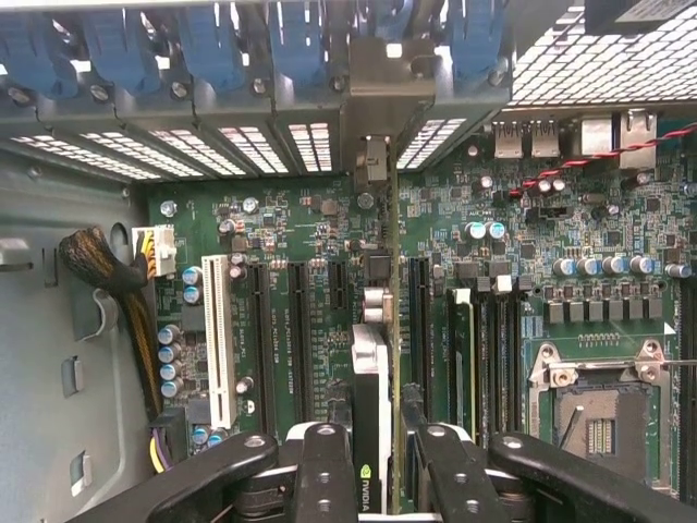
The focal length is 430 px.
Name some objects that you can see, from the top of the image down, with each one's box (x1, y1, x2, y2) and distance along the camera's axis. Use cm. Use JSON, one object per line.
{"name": "red wire", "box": [509, 122, 697, 198], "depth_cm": 19.7}
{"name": "green computer motherboard", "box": [148, 139, 695, 495], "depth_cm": 22.3}
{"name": "black cable bundle", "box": [59, 227, 162, 421], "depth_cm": 15.1}

